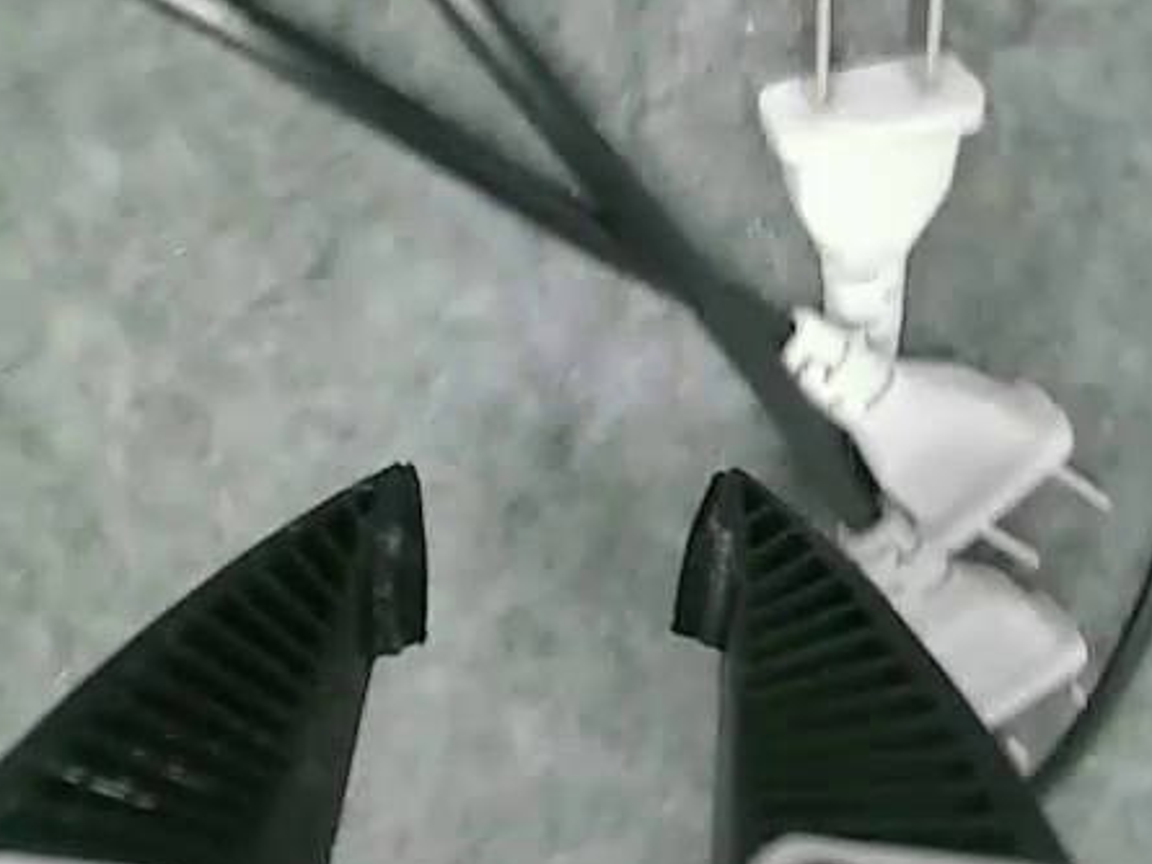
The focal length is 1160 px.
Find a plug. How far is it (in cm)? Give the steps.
Position in the image: (868, 133)
Endpoints: (760, 99), (954, 171)
Span in pixels = √((954 − 760)² + (171 − 99)²) = 207 px
Real span ≈ 2.5 cm
Depth = focal length × real span / span in pixels = 1160 × 2.5 / 207 = 14.0 cm
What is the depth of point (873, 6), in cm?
13.9
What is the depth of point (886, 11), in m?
0.140
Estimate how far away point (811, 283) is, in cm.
15.4
